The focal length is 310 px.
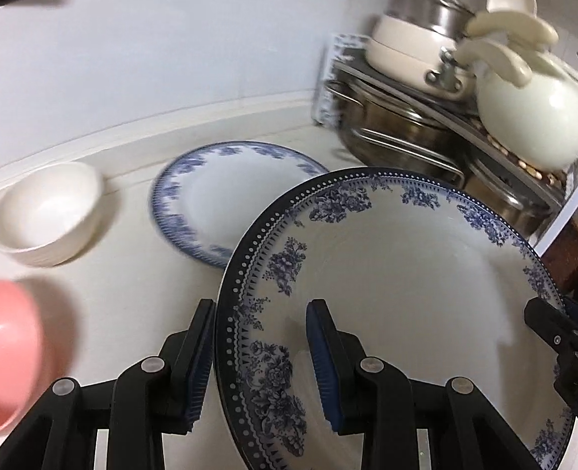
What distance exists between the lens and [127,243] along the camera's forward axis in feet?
0.888

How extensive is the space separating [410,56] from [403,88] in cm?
4.5

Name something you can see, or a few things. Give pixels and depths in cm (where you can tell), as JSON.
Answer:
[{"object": "white bowl", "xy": [46, 215], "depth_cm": 26.0}, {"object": "large blue-and-white floral plate", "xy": [406, 290]}, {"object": "smaller blue-rimmed plate", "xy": [226, 190], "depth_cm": 34.6}]

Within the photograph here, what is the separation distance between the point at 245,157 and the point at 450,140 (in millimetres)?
276

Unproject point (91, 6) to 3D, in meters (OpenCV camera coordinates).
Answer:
(-0.190, -0.228, 0.194)

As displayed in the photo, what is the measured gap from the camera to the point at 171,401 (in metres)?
0.066

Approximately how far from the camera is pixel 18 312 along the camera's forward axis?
0.161 m

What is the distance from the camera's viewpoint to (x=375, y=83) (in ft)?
1.187

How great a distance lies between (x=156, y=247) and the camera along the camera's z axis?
0.275 metres

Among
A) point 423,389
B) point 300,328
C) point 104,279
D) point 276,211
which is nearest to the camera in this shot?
point 423,389

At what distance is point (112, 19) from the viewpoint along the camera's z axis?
219mm

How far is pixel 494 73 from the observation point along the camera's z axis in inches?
9.60

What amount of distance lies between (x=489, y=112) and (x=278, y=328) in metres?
0.322

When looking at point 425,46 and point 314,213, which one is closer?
point 314,213

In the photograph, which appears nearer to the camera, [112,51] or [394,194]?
[394,194]

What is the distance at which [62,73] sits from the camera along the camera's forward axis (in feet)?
0.726

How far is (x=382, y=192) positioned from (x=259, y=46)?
302 millimetres

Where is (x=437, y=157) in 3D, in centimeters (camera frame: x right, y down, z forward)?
(19.5, -9.9, 35.9)
